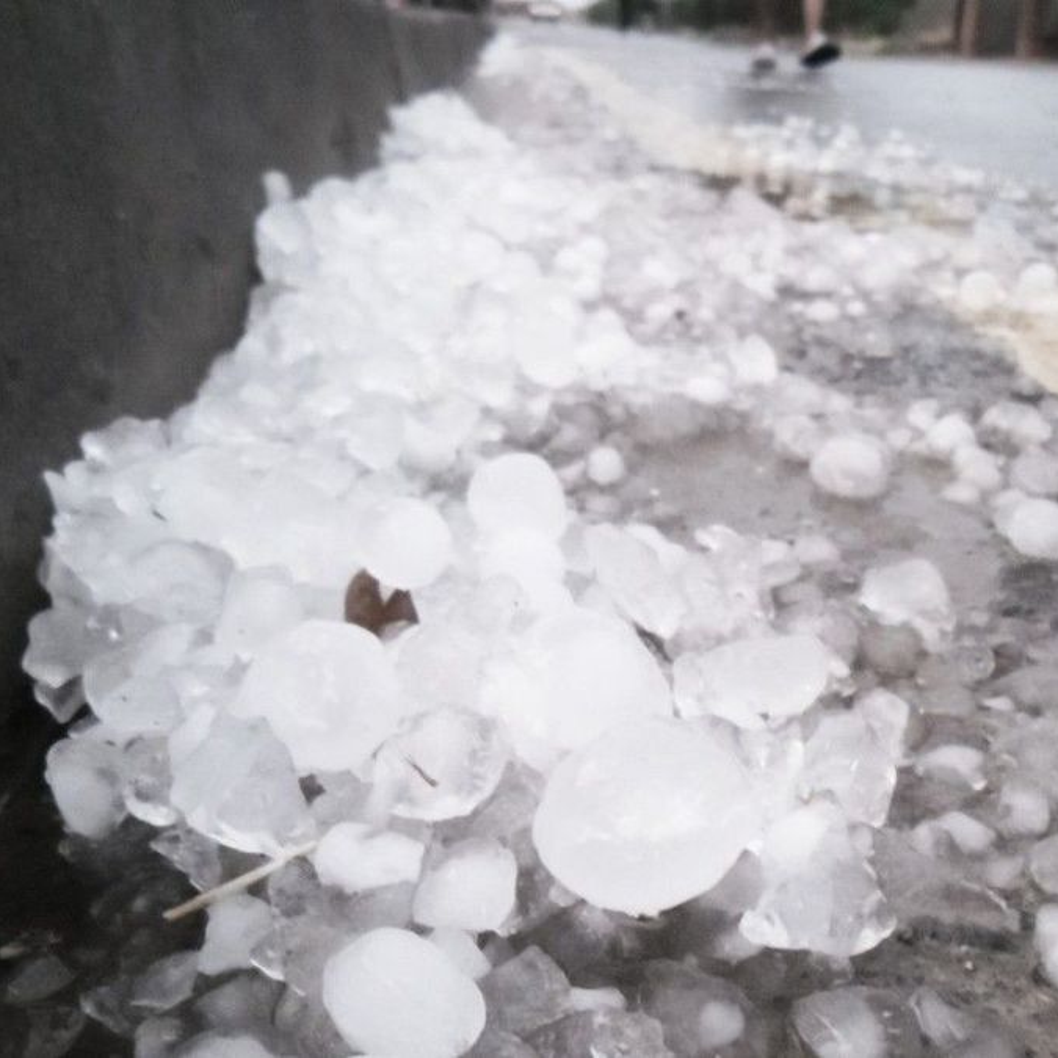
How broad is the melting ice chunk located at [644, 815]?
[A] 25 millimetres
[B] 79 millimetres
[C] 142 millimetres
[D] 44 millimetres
A

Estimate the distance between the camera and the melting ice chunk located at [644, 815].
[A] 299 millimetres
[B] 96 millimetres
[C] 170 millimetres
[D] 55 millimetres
C

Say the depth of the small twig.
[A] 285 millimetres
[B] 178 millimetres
B

